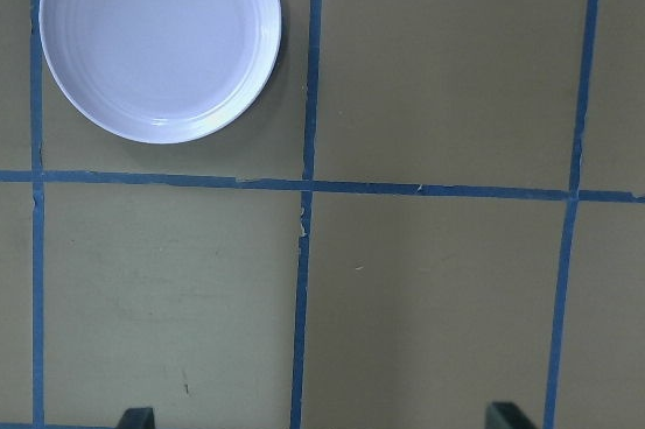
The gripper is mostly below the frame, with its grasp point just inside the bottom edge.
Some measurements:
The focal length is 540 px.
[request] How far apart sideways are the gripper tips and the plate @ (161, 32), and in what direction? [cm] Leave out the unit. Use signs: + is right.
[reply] -11.4
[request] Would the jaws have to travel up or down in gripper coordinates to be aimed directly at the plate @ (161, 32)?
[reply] up
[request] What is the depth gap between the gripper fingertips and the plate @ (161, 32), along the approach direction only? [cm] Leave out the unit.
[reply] 33.4
